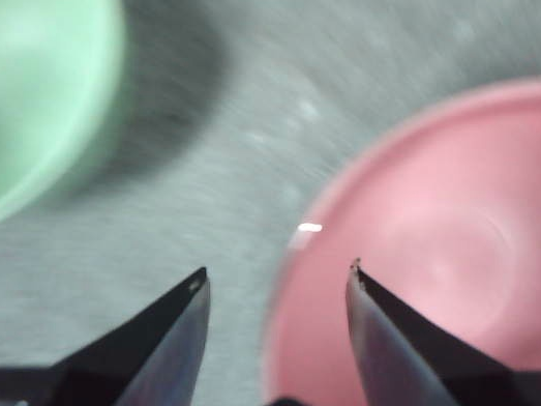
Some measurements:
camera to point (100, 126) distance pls 20 cm
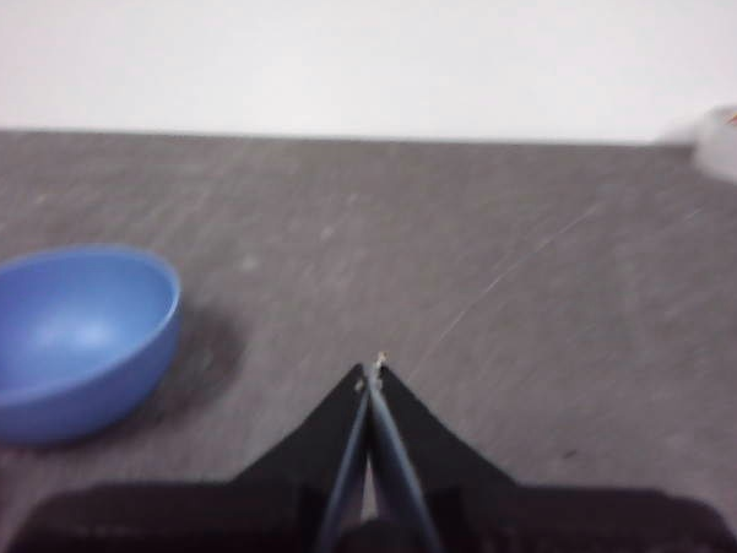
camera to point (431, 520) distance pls 7 cm
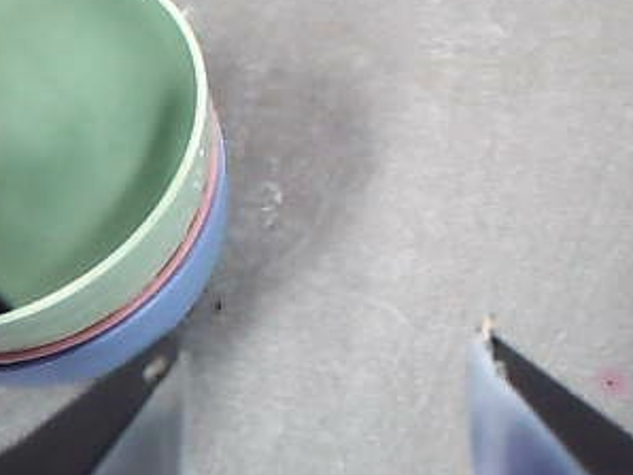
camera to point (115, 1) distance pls 33 cm
